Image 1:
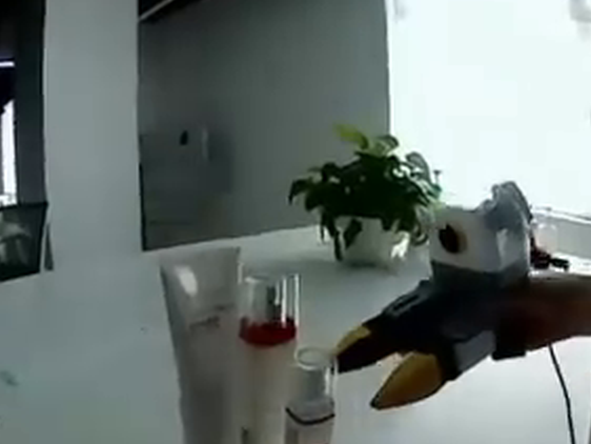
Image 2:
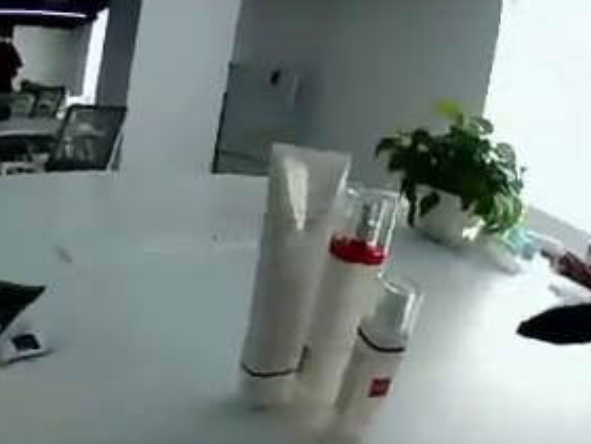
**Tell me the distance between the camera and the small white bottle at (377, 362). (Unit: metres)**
0.3 m

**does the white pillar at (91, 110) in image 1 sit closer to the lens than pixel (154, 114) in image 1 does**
Yes

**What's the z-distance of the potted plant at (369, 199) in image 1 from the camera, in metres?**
1.1 m

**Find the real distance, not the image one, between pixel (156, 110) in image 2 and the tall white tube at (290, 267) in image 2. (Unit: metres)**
2.8 m

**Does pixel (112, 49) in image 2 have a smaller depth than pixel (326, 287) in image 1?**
No

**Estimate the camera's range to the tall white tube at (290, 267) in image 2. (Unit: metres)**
0.3 m

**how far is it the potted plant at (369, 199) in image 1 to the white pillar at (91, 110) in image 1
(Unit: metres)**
2.4 m

